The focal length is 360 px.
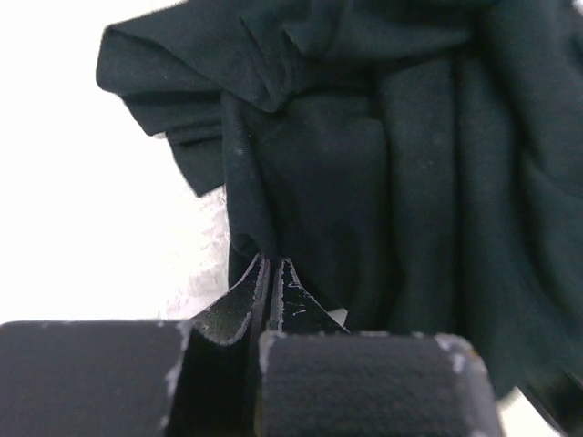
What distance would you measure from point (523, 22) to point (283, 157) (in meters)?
0.12

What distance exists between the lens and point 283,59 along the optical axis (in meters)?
0.16

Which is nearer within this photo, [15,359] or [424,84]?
[15,359]

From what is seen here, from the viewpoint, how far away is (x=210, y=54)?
16.1 cm

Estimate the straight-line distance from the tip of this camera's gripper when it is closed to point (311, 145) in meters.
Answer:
0.06

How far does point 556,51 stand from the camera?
14.9 centimetres

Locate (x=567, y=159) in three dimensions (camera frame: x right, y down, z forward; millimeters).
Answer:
(116, -26, 147)

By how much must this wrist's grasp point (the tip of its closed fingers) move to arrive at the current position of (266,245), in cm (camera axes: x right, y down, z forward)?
(-0.5, -0.7, 1.0)

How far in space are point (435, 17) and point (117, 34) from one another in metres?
0.14

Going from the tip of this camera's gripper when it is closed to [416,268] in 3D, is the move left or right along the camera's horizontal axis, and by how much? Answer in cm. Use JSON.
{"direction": "right", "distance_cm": 6.5}

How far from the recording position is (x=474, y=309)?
0.16 m

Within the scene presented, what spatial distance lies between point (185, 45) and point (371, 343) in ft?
0.54

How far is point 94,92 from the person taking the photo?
0.524 feet

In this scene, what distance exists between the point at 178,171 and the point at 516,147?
6.22 inches

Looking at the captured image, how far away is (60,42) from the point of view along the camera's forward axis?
0.15 metres

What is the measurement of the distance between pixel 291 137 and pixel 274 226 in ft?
0.14

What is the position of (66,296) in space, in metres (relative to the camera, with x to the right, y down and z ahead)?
(-0.105, 0.035, 0.165)

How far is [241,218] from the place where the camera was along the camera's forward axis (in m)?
0.16

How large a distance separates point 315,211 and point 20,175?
0.435 feet

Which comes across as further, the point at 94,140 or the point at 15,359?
the point at 94,140

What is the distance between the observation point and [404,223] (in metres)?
0.17

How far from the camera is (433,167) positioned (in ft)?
0.54

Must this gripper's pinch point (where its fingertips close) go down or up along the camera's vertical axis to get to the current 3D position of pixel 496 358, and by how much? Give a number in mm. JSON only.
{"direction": "down", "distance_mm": 43}

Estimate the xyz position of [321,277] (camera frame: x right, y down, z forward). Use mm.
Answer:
(15, 28, 174)

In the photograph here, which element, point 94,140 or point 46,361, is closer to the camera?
point 46,361
